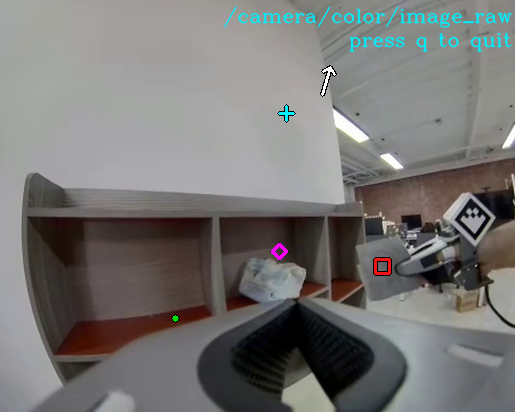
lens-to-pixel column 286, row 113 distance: 61 centimeters
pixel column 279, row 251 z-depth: 51 centimeters
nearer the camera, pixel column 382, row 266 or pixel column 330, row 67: Pixel column 382, row 266
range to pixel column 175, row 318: 30 centimeters
